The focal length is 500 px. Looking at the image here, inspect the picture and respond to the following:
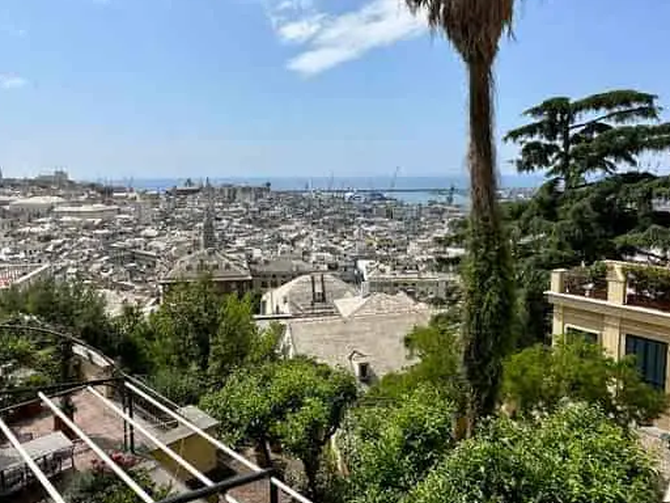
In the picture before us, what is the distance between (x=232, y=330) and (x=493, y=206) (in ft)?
31.1

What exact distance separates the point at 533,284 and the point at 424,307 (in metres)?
9.54

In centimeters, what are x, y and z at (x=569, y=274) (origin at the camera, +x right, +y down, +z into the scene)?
(521, 48, 1120)

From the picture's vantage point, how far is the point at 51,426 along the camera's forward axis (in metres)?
7.93

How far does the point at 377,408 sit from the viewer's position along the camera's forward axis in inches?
252

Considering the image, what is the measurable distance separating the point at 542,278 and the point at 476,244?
337 inches

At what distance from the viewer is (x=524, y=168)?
17.3m

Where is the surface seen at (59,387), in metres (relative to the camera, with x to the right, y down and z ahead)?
(-3.18, 1.55, 5.89)

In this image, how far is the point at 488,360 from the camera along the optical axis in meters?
6.44

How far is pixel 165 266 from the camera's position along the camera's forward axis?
70.9m

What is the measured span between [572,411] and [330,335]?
485 inches

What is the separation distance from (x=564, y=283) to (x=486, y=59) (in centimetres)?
679

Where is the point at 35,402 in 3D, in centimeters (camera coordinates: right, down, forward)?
(-472, 237, 808)

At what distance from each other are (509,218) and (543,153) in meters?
2.45

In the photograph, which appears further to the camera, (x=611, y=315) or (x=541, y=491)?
(x=611, y=315)

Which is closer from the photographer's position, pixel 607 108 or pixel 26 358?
pixel 26 358

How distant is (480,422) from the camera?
5.72 m

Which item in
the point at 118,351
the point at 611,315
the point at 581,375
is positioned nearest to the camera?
the point at 581,375

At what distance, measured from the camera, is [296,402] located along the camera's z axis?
23.2ft

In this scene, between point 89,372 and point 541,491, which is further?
point 89,372

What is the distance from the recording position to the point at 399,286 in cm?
5566

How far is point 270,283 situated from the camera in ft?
218

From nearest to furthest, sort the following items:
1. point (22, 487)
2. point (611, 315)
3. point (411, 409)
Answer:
point (411, 409)
point (22, 487)
point (611, 315)
